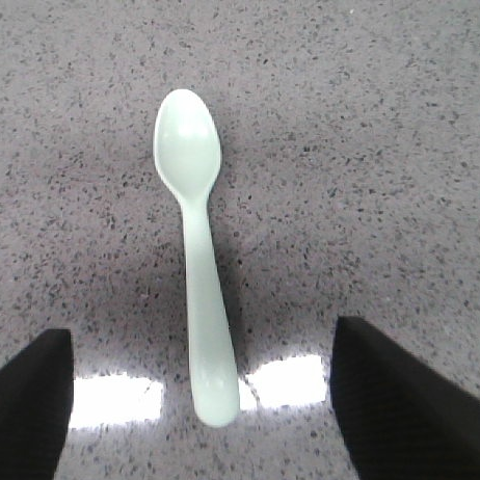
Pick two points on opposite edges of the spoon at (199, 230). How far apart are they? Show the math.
Real span ≈ 15.9 cm
Opposite edges: (177, 89), (230, 421)
Span in pixels = √((230 - 177)² + (421 - 89)²) = 336 px
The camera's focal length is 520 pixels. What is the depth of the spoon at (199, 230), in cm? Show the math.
Distance from the camera = focal length · real span / span in pixels = 520 · 15.9 / 336 = 24.6 cm
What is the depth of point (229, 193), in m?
0.26
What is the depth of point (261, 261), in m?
0.25
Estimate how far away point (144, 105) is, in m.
0.26
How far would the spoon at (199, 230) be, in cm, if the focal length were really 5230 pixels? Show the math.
Distance from the camera = focal length · real span / span in pixels = 5230 · 15.9 / 336 = 247.5 cm
